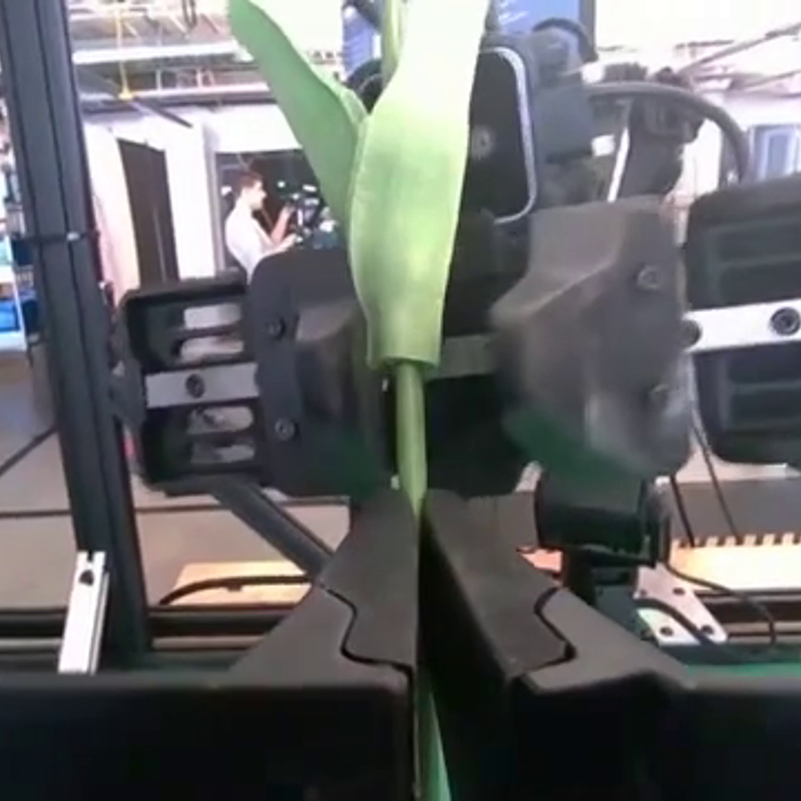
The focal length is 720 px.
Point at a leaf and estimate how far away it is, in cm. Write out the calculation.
Position in the image: (325, 114)
Edges: (286, 115), (340, 85)
Span in pixels = √((340 - 286)² + (115 - 85)²) = 62 px
Real span ≈ 1.0 cm
Distance from the camera = focal length × real span / span in pixels = 720 × 1.0 / 62 = 11.6 cm
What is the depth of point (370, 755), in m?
0.035
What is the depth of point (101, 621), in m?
0.506
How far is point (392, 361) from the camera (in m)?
0.109
